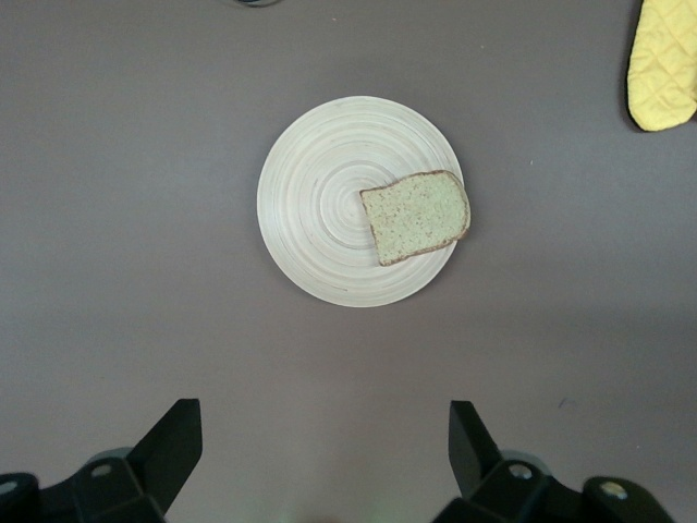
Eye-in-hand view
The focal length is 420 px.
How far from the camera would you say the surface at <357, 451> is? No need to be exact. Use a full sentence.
Relative to the camera, the surface at <357, 451> sits at a depth of 699 mm.
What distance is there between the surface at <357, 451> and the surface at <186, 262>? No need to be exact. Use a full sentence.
The surface at <357, 451> and the surface at <186, 262> sit about 419 mm from each other.
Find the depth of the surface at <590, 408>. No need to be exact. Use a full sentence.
The image puts the surface at <590, 408> at a depth of 657 mm.
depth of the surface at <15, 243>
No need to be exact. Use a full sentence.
The estimated depth of the surface at <15, 243> from the camera is 698 mm.
